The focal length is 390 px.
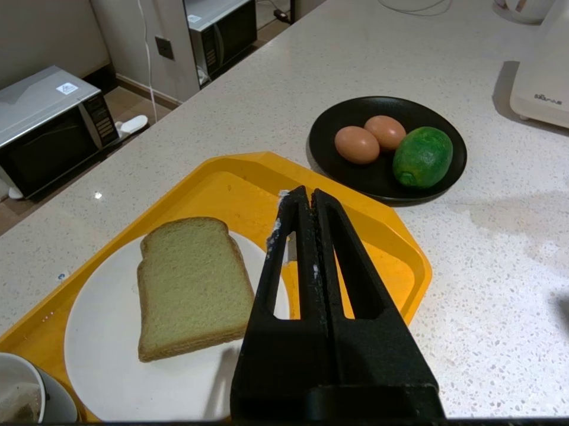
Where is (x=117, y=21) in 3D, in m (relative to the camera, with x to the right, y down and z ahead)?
(-0.798, -0.915, 1.827)

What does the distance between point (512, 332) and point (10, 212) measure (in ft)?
6.092

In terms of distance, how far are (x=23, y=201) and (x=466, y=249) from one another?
179.9cm

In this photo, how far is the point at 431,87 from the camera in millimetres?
636

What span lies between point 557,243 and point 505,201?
0.239 feet

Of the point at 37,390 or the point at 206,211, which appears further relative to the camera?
the point at 206,211

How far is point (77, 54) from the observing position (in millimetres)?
1887

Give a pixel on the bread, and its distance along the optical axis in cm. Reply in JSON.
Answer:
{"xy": [189, 284], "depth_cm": 37.1}

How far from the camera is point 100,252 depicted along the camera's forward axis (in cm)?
40.0

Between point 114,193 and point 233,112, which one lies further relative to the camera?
point 233,112

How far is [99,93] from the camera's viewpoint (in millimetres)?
1666

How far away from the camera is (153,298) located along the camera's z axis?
360mm

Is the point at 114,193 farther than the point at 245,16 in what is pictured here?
No

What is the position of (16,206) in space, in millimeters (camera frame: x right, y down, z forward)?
(-1149, -27, 1622)

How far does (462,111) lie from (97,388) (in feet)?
1.943

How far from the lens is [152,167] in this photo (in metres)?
0.512

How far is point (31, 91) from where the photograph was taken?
5.367 ft

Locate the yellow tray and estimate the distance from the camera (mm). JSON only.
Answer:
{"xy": [226, 183], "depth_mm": 491}

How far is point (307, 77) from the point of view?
0.657 meters
